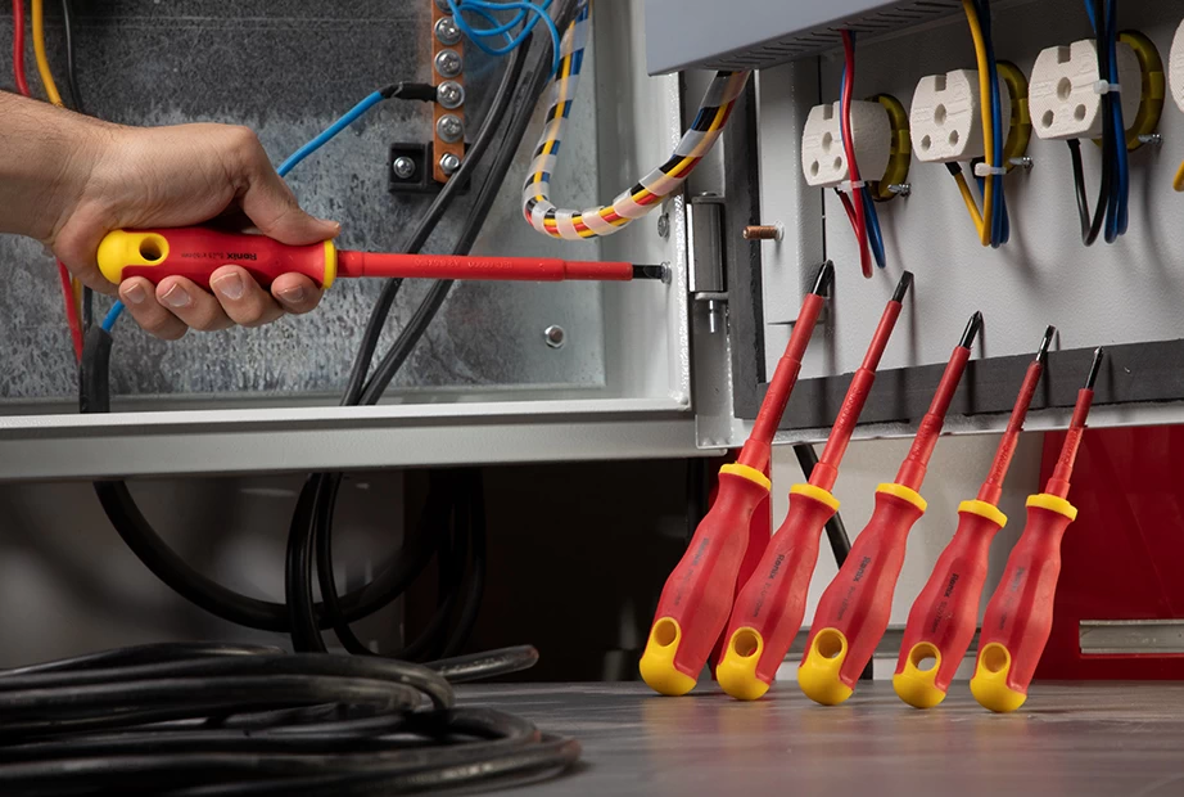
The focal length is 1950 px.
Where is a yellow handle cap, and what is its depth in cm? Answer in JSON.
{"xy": [664, 660], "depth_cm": 85.0}
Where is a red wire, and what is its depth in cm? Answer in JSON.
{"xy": [852, 152], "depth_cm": 89.0}
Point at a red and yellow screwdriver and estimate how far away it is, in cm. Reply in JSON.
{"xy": [325, 259], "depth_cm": 96.0}
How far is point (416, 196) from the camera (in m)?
1.198
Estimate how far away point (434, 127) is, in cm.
118.7
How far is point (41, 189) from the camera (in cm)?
98.6
